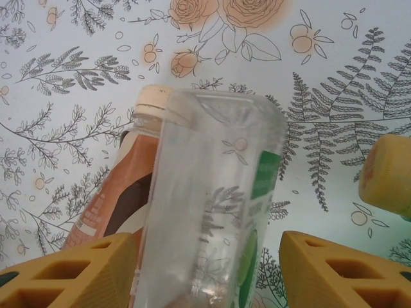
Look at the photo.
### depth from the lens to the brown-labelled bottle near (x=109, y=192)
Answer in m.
Around 0.124 m.

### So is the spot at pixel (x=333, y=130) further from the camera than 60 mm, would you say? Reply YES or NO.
YES.

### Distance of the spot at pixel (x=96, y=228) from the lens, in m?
Around 0.118 m.

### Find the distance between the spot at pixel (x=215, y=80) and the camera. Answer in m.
Around 0.158 m.

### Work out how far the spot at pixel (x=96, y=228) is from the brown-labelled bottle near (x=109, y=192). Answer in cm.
Around 1.7 cm.

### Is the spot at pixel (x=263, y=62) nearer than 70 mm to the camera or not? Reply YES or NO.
NO.

